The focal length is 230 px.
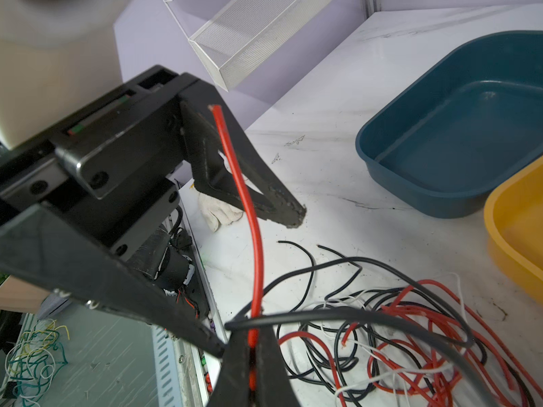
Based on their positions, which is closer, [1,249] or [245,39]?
[1,249]

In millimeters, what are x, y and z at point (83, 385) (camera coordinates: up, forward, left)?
(-310, 391, 343)

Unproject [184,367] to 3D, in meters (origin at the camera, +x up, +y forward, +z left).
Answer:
(-0.228, 0.334, 0.130)

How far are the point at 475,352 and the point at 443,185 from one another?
17.7 centimetres

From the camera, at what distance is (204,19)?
1.549 feet

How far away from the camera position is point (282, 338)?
28.8 cm

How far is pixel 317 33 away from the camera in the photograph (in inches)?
24.48

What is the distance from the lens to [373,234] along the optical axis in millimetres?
325

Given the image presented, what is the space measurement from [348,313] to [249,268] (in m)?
0.32

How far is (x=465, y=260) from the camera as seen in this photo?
10.60 inches

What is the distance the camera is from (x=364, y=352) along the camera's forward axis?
0.859 feet

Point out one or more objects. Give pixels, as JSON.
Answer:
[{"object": "red cable", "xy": [238, 169]}]

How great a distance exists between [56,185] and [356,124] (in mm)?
457

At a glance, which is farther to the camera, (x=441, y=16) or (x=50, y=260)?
(x=441, y=16)

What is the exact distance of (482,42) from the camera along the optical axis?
33.7cm

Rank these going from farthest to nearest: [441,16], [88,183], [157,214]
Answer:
[441,16]
[157,214]
[88,183]

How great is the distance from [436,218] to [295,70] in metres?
0.52

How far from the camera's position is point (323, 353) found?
27.5 cm
